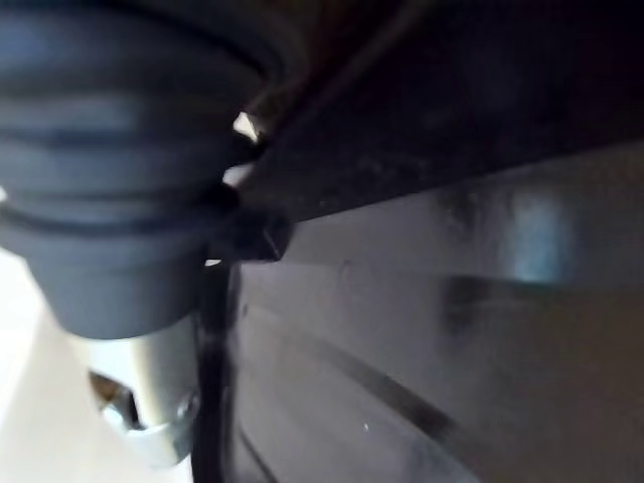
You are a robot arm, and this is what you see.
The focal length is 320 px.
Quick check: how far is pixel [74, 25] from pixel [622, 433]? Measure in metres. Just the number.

0.213

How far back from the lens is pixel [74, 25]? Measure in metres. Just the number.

0.090

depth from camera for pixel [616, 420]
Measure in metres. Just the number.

0.106

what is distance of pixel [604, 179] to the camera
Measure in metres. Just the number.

0.110

